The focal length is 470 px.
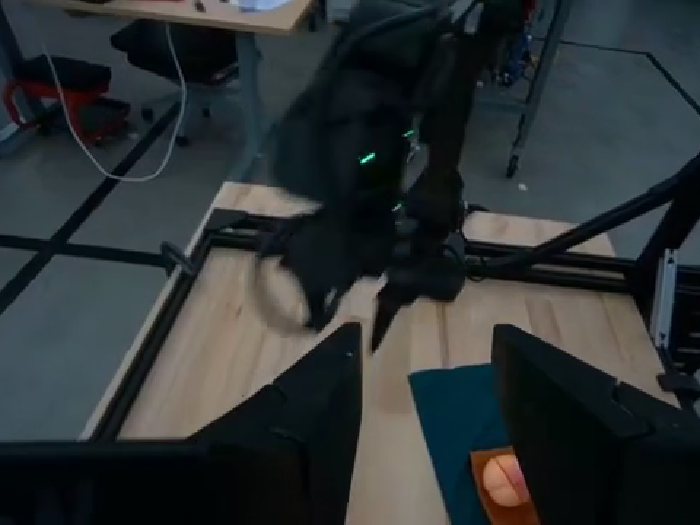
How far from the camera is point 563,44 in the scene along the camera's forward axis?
14.327ft

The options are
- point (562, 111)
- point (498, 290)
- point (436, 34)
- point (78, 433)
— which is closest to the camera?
point (436, 34)

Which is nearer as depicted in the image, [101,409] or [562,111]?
[101,409]

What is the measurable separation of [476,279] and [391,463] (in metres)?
0.354

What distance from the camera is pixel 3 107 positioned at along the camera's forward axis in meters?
2.867

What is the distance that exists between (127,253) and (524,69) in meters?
2.911

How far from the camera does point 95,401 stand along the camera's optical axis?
5.037 ft

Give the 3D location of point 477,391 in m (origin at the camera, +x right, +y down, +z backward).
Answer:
(0.173, 0.175, -0.626)

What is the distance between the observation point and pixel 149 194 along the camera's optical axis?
2349 millimetres

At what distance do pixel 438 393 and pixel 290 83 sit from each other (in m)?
3.153

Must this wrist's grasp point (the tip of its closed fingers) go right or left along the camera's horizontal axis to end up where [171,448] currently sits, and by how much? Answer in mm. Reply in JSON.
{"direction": "left", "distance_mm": 32}

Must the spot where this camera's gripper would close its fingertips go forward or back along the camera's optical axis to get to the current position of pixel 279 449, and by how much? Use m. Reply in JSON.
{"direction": "back", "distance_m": 0.054}

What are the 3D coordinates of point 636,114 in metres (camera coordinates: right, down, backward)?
(2.111, -1.092, -3.308)

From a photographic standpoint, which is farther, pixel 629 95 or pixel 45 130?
pixel 629 95

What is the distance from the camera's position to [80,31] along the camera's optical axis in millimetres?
3723

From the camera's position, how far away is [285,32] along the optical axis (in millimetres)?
1928

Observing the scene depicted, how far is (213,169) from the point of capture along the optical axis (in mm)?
2537

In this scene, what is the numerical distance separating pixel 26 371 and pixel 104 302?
0.333 meters

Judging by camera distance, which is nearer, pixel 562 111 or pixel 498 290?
pixel 498 290

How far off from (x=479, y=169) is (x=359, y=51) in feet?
7.981

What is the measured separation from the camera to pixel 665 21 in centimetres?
508.0

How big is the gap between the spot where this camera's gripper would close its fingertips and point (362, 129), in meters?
0.217

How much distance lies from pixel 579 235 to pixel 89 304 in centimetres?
174.7

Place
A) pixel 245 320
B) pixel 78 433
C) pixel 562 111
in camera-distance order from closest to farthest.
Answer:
1. pixel 245 320
2. pixel 78 433
3. pixel 562 111

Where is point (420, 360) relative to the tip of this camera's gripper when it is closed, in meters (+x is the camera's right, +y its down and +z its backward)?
(0.082, 0.120, -0.555)

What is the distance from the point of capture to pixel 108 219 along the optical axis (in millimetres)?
2205

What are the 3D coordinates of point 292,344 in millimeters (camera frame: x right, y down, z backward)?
(-80, 117, -676)
